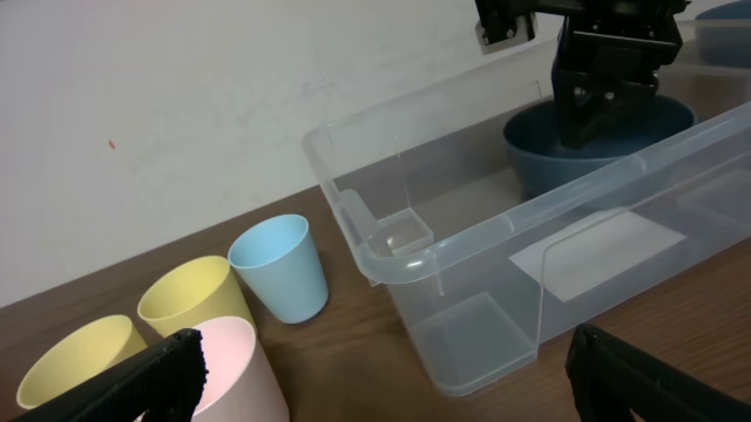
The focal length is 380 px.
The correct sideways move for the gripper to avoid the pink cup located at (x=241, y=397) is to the right.
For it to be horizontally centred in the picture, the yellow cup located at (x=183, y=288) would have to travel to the right.
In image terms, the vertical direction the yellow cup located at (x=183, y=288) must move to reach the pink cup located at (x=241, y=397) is down.
